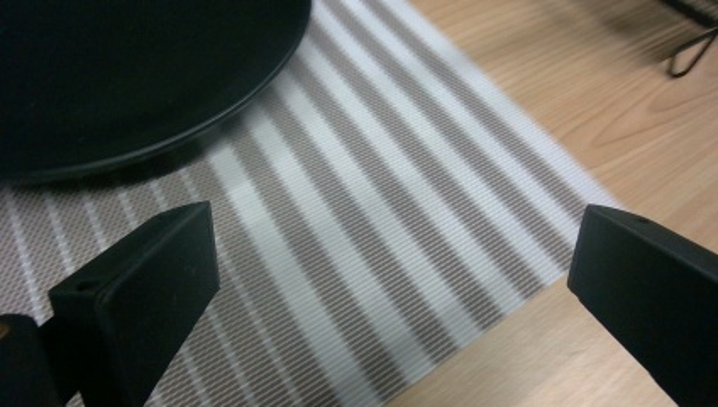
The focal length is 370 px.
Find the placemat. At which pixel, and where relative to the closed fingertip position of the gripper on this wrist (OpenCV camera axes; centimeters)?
(356,236), offset (-1.1, 0.6, 3.8)

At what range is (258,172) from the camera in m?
0.163

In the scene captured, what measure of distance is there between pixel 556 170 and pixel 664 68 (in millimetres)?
117

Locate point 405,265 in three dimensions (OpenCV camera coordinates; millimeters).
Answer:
(18, 25, 147)

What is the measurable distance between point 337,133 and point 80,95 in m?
0.117

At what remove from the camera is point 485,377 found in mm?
130

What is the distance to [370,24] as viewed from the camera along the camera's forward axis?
0.711 feet

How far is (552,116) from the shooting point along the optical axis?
0.193 meters

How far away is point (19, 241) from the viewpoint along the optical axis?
14.0 centimetres

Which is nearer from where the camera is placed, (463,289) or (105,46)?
(463,289)

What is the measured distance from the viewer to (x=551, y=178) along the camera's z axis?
17.3cm

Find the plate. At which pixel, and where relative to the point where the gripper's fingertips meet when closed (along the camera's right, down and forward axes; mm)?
(127, 77), offset (-119, -67, 59)

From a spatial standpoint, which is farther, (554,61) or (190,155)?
(554,61)

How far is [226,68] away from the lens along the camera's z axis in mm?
174

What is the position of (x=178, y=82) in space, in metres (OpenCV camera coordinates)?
(-0.085, -0.057, 0.172)

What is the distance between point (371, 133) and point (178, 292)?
12.4cm

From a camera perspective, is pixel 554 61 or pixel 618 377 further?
pixel 554 61

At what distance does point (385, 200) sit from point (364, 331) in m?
0.055

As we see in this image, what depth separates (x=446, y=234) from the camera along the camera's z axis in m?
0.155
